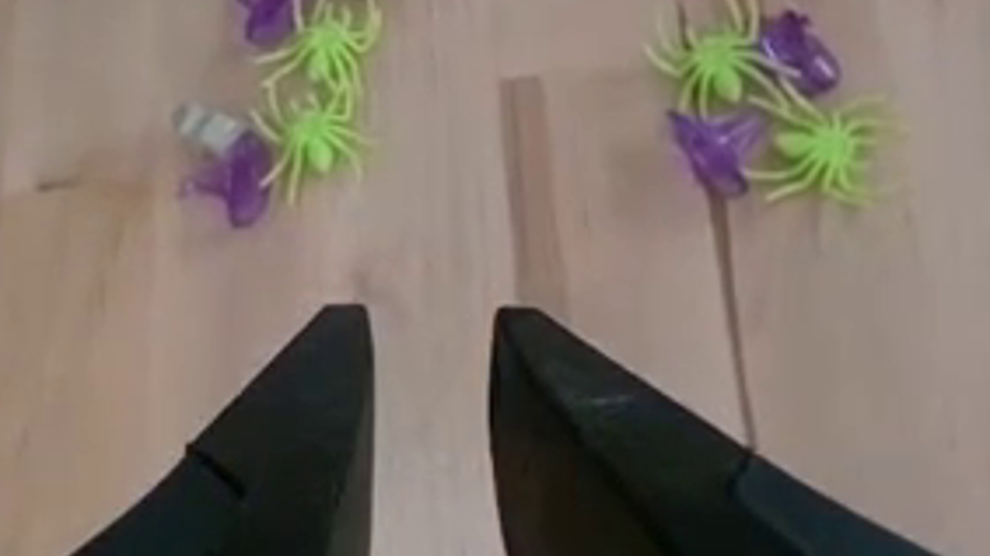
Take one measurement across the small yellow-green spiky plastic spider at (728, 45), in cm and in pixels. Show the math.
Real size ≈ 2.2 cm
Endpoints: (675, 80), (761, 25)
Apparent size = √((761 − 675)² + (80 − 25)²) = 102 px
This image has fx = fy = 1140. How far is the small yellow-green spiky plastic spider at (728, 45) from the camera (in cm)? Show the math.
Depth = focal length × real size / apparent size = 1140 × 2.2 / 102 = 24.6 cm
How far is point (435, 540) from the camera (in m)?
0.24
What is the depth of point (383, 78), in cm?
27.8
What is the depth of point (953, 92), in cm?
24.2
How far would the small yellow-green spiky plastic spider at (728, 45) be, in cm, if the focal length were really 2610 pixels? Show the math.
Depth = focal length × real size / apparent size = 2610 × 2.2 / 102 = 56.3 cm
